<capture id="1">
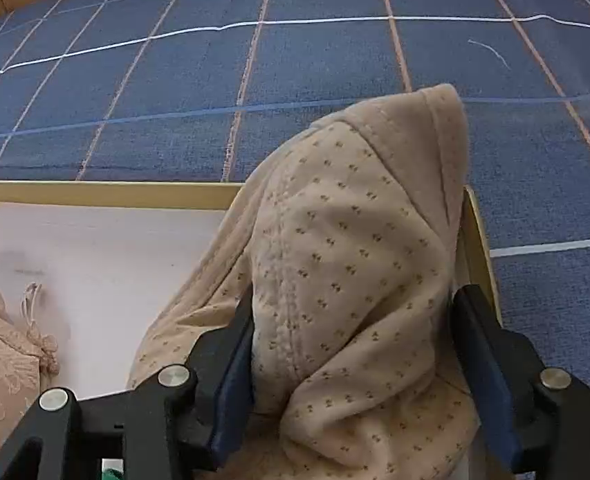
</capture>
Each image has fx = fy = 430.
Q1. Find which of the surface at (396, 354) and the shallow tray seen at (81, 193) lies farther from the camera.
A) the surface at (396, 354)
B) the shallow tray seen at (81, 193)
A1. B)

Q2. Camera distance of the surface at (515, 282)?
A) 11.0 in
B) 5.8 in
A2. B)

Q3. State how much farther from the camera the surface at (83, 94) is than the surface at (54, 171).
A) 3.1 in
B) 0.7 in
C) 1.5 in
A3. C)

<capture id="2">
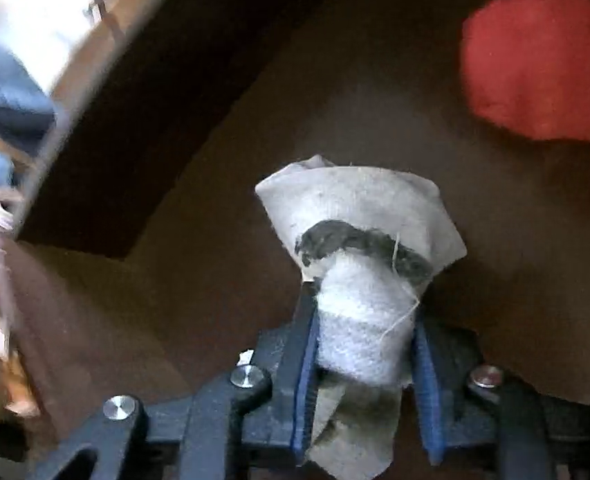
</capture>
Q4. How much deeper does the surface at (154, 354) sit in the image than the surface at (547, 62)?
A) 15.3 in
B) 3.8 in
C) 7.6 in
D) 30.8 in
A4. B)

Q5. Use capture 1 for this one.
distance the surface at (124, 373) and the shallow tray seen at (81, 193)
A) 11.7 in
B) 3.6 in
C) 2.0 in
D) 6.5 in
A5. B)

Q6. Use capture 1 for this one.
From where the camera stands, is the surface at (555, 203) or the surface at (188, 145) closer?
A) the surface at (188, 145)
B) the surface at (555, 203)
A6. B)

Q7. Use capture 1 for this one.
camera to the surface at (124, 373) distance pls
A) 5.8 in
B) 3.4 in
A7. A)

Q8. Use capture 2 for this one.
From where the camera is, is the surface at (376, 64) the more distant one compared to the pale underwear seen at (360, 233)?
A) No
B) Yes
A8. B)

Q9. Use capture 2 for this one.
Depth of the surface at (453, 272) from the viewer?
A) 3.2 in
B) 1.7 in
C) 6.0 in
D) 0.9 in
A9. C)

